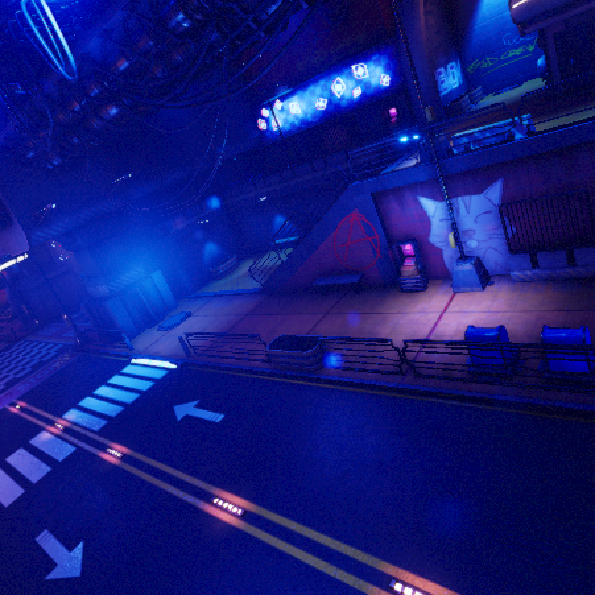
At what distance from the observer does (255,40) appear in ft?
38.9

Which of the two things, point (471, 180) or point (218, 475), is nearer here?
point (218, 475)

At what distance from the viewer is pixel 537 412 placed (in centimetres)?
1032

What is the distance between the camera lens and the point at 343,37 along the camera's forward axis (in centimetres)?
2704

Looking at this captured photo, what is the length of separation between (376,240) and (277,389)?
292 inches

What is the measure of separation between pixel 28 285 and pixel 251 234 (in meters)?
22.7

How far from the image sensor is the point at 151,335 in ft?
79.4

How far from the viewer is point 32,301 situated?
1568 inches

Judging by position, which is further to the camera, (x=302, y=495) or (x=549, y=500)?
(x=302, y=495)

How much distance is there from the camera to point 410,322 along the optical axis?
15.3 meters

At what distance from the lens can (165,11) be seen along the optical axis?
10.8 m

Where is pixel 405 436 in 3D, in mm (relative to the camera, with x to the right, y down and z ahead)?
(2635, 3414, 11049)

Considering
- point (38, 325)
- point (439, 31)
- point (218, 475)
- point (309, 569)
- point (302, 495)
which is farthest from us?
point (38, 325)

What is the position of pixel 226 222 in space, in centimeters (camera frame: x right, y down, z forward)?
(-545, -570, 3094)

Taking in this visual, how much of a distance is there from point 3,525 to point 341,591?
1183 centimetres

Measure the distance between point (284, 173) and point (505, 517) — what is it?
22261 mm

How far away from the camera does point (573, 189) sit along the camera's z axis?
13366 mm

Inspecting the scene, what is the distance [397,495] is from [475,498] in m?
1.54

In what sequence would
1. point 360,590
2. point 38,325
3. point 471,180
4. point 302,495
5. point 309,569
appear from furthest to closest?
1. point 38,325
2. point 471,180
3. point 302,495
4. point 309,569
5. point 360,590

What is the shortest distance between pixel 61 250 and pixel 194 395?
31.6 m

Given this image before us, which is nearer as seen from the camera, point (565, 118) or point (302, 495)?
point (302, 495)

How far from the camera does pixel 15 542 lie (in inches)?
496

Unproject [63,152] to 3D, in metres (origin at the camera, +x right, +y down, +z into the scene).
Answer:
(-11.15, -6.92, 18.82)
